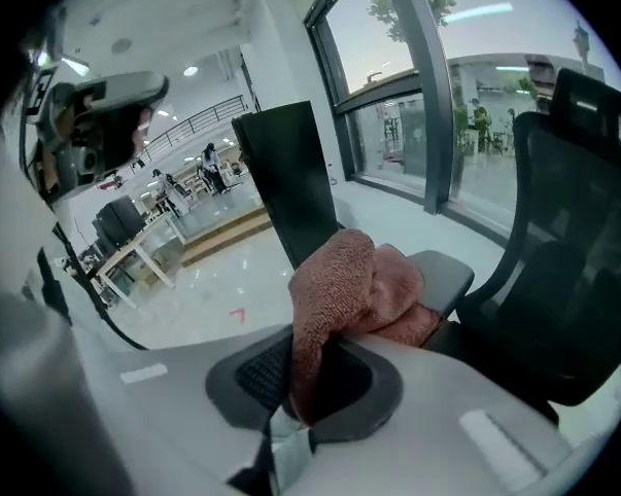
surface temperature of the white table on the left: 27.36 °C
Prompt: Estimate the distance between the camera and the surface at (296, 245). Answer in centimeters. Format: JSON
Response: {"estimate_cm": 100.8}

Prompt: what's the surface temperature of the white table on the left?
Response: 27.36 °C

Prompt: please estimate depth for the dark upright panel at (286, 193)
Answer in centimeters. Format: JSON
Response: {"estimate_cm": 81.4}

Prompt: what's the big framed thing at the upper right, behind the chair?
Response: it's a large glass window with a dark frame.

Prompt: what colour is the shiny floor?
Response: white or very pale grey

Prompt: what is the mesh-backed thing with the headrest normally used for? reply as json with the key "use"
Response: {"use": "sitting on"}

